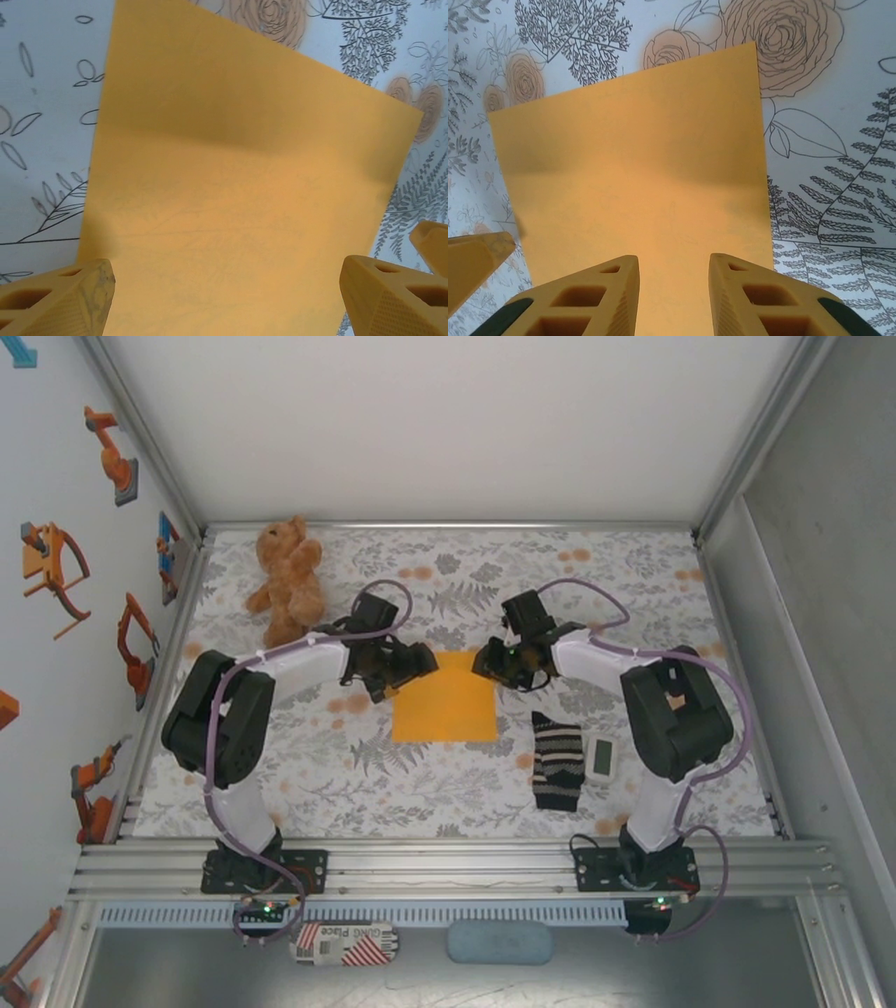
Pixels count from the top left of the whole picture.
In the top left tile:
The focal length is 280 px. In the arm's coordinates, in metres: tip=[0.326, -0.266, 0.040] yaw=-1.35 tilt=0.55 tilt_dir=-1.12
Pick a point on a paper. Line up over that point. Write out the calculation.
Paper: pixel (238, 182)
Where the gripper would land: (191, 231)
Offset right in the picture ≈ 0.024 m
Offset up in the picture ≈ 0.017 m
Picture right, in the arm's axes = (cos(yaw), sin(yaw)) = (cos(-1.35), sin(-1.35)) = (0.219, -0.976)
Picture up, in the arm's axes = (-sin(yaw), cos(yaw)) = (0.976, 0.219)
Move = offset right × picture right + offset up × picture up = 0.024 × (0.219, -0.976) + 0.017 × (0.976, 0.219) = (0.022, -0.020) m
Target = tip + move = (0.326, -0.266) + (0.022, -0.020) = (0.348, -0.286) m
Length of the move = √(0.022² + (-0.020)²) = 0.030 m
Lined up already (within 0.02 m)? 0.030 ≥ 0.02, so no
